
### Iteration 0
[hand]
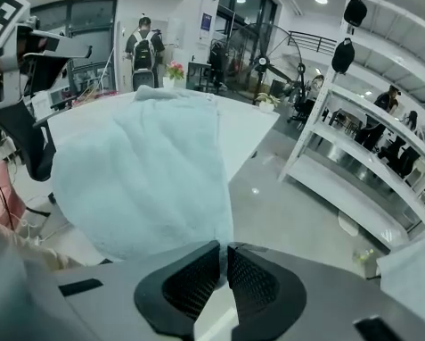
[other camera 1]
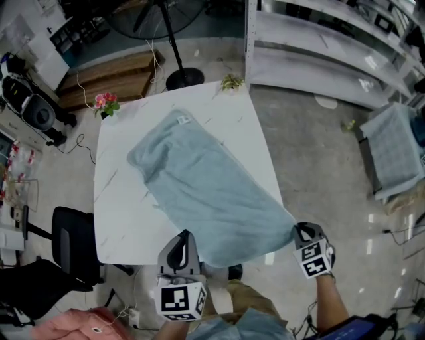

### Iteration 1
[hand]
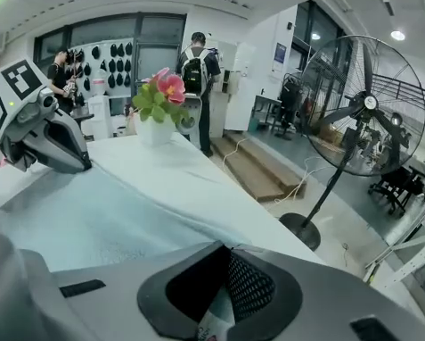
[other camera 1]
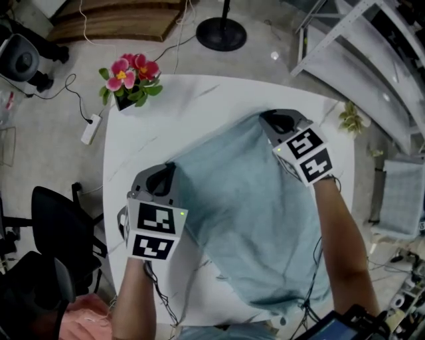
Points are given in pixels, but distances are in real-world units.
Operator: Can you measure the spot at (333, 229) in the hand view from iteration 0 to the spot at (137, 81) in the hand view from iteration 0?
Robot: 2.92 m
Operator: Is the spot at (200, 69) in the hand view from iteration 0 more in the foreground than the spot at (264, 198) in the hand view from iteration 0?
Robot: No
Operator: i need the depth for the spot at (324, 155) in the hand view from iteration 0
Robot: 1.40 m
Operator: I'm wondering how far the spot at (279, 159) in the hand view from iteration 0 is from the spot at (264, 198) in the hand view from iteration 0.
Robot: 0.79 m
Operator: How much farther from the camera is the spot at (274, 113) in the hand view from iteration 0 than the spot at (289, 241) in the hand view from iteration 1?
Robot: 0.41 m
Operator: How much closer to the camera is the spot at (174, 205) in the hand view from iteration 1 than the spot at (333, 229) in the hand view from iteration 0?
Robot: 0.74 m
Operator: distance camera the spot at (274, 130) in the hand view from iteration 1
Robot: 3.14 m
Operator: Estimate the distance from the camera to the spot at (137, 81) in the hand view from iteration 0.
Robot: 1.62 m
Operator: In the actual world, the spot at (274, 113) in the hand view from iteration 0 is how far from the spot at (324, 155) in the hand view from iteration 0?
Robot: 1.45 m
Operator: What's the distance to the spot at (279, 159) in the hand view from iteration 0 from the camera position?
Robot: 1.66 m
